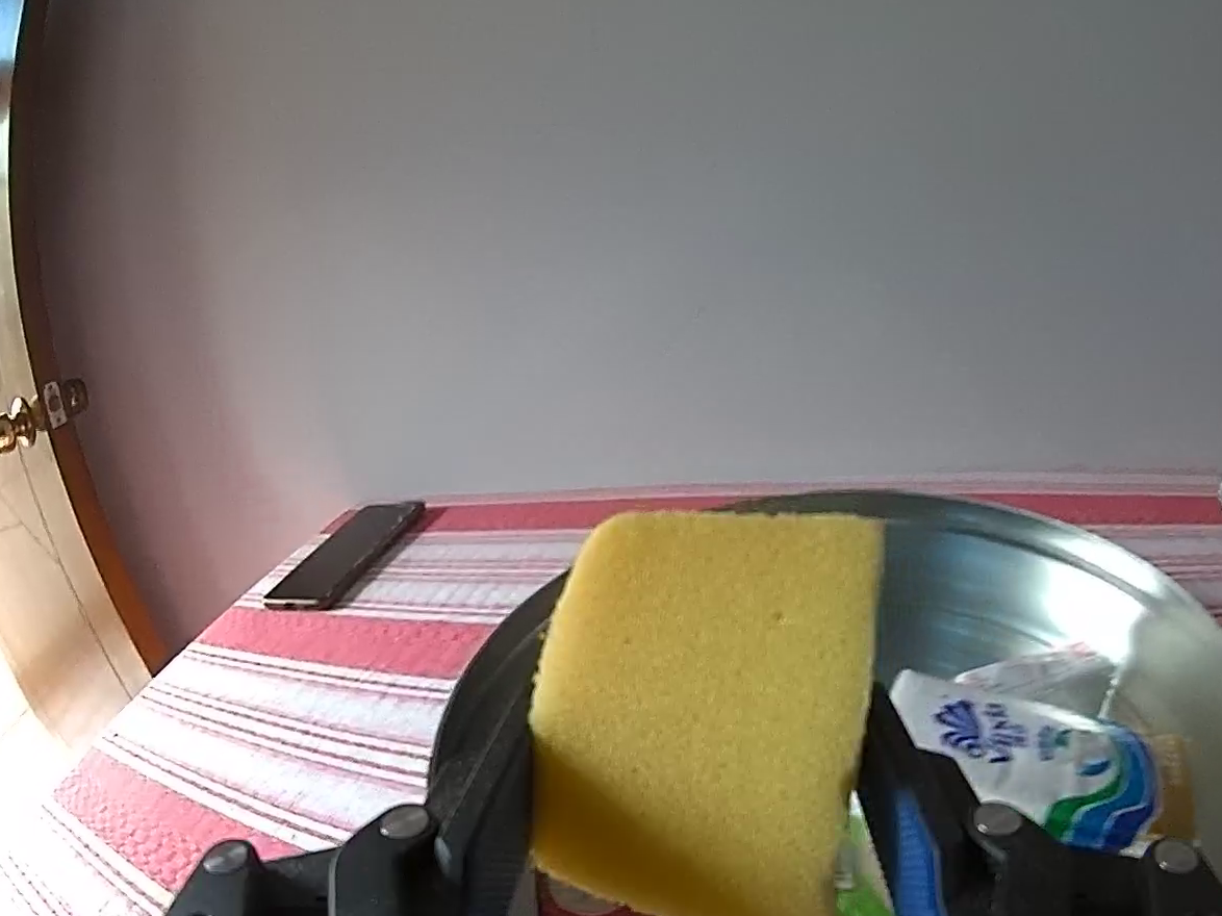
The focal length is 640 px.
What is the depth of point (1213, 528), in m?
0.333
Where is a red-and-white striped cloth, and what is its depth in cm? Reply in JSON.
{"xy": [282, 741], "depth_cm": 25.4}
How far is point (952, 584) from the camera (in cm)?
25.2
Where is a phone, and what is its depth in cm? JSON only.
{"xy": [347, 554], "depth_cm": 42.7}
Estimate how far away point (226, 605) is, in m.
0.657
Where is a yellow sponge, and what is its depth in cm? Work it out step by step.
Position in the image: (709, 720)
Opposite edges: (533, 694), (862, 738)
Span in pixels = sqrt((862 - 533)^2 + (738 - 694)^2) = 332 px
Physical span: about 5.6 cm
Depth = focal length * physical span / span in pixels = 640 * 5.6 / 332 = 10.8 cm
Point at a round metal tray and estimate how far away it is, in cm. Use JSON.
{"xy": [1208, 658], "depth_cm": 16.2}
